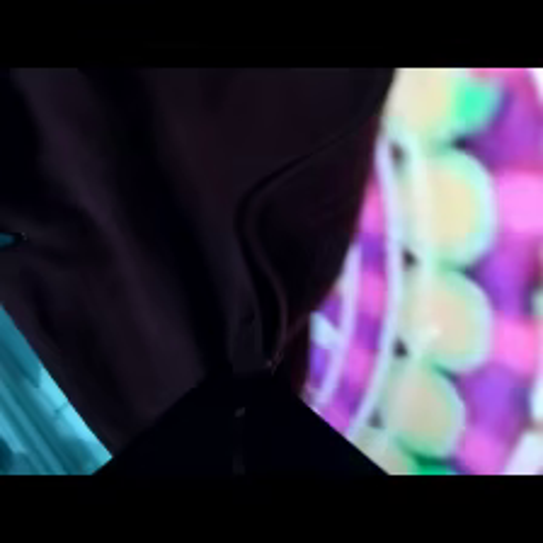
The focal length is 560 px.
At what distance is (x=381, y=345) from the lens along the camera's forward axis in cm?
22.1

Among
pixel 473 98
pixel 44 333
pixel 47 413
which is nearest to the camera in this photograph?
pixel 473 98

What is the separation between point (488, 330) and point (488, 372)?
1.5cm

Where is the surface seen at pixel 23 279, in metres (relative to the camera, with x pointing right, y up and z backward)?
(-0.115, 0.012, -0.301)

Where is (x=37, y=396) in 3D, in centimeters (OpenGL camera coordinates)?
(-18.5, -8.8, -51.9)

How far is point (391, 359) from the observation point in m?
0.219

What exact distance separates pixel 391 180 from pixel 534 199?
49 millimetres

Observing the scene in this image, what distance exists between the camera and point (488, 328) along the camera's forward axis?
0.187m

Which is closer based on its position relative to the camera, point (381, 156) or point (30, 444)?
point (381, 156)

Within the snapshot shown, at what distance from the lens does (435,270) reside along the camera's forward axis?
195mm

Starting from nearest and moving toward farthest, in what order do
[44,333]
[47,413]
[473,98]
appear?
[473,98] → [44,333] → [47,413]

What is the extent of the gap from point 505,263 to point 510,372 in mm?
37

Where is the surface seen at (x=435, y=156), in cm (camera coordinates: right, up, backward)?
(6.6, 4.8, -18.5)

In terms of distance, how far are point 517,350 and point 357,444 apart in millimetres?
89

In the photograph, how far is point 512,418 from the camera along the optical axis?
18.8 cm

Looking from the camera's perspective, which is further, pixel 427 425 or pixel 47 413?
pixel 47 413

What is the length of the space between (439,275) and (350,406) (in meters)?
0.075

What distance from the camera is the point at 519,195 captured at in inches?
6.62

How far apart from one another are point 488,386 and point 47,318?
0.224m

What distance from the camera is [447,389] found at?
0.670 feet

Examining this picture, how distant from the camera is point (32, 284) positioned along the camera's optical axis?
0.301 m

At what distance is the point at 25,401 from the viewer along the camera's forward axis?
0.523 m

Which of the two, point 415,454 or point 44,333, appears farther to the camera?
point 44,333
